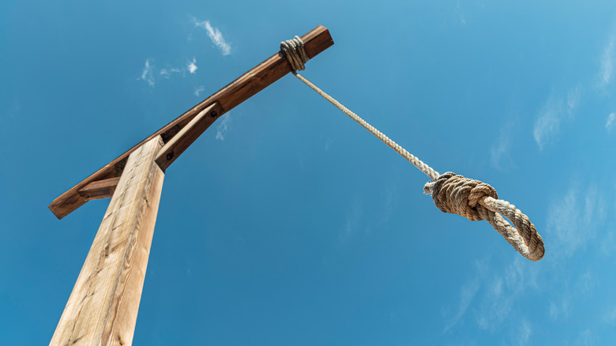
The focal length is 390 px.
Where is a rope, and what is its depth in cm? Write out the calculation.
Position in the image: (446, 183)
Edge pixels: (280, 48), (541, 254)
Size in the image = √((541 - 280)² + (254 - 48)²) = 333 px
True size ≈ 130.0 cm
Distance from the camera = focal length × true size / size in the image = 390 × 130.0 / 333 = 152.3 cm
